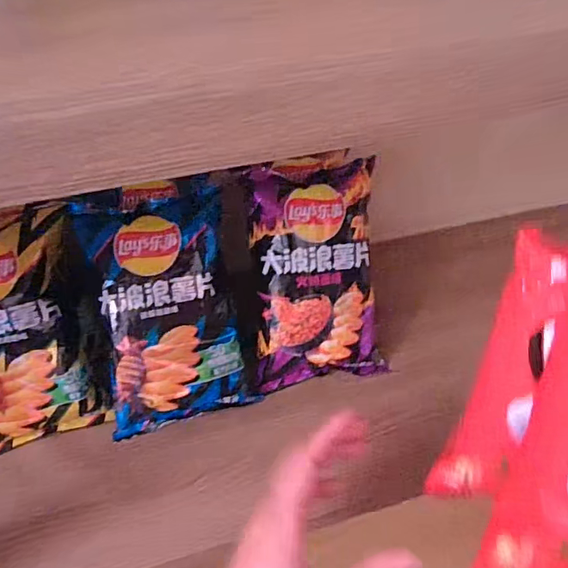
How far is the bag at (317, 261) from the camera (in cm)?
45.3
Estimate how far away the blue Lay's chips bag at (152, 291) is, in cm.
42.4
